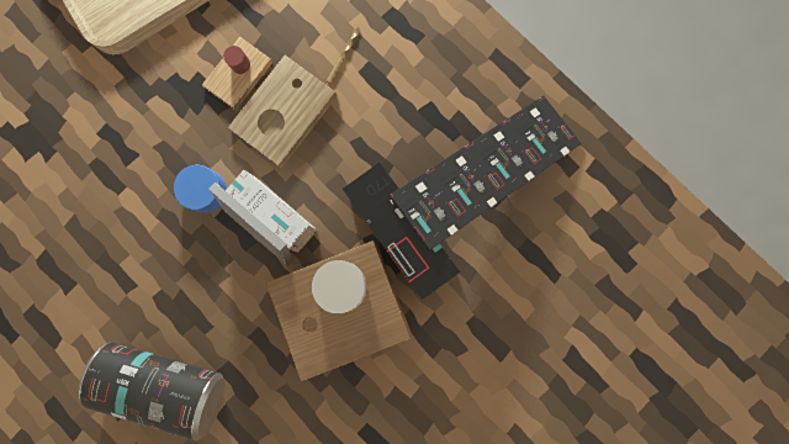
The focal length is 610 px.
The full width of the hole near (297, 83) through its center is 1 centimetre.
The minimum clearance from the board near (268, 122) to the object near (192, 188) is 5 centimetres.
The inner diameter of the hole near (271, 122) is 3 centimetres.
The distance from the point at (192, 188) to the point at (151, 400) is 21 centimetres.
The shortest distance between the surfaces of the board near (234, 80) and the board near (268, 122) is 1 centimetre.
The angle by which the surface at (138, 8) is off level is 0°.
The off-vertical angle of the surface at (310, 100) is 90°.
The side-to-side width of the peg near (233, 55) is 2 centimetres.
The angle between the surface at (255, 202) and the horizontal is 0°.
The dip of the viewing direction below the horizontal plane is 83°.
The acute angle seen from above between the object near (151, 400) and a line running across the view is 15°.
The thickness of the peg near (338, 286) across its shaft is 5 centimetres.
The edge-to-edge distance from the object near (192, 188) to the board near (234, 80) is 7 centimetres.
